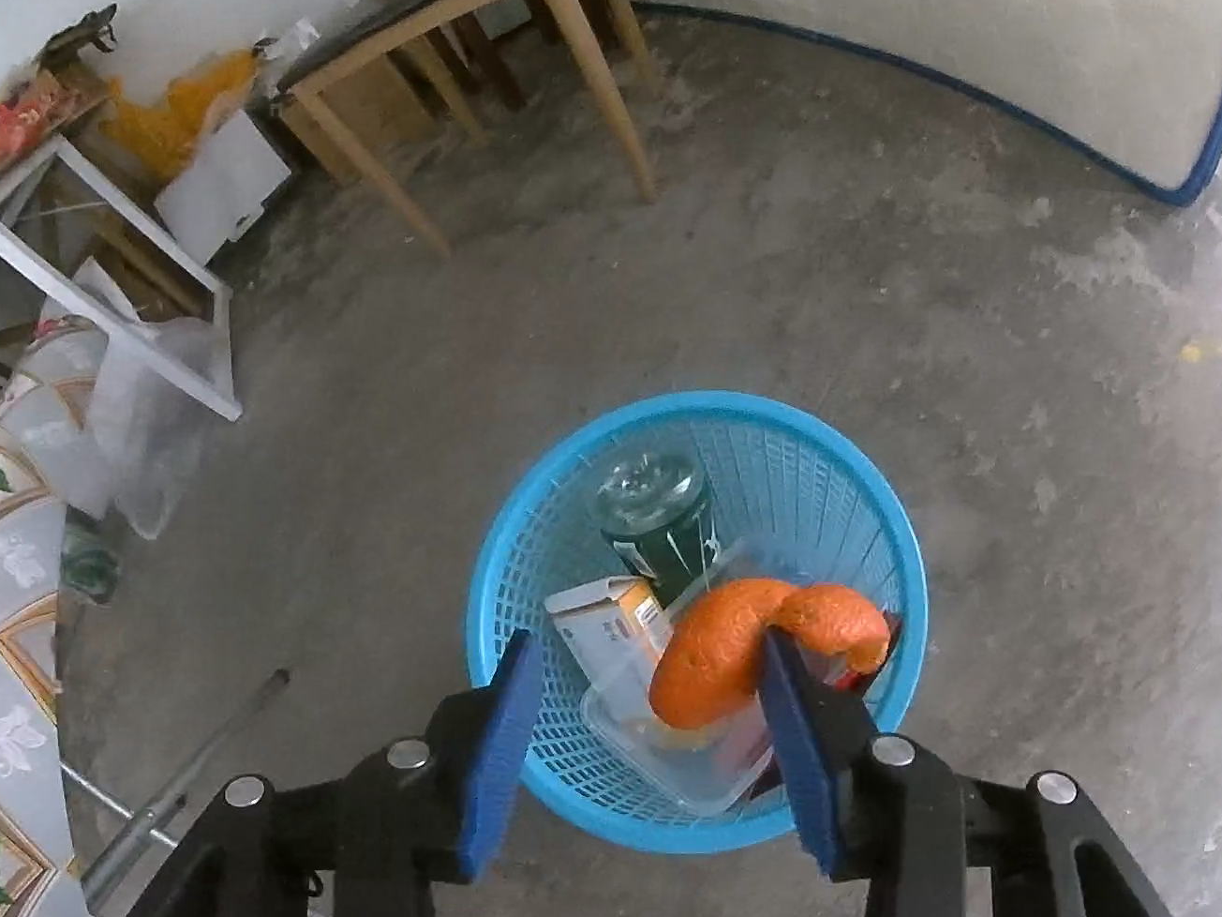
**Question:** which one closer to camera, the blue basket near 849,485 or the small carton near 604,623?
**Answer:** blue basket

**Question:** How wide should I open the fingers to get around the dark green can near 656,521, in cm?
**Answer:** 8.2

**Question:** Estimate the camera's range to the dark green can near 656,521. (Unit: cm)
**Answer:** 30.8

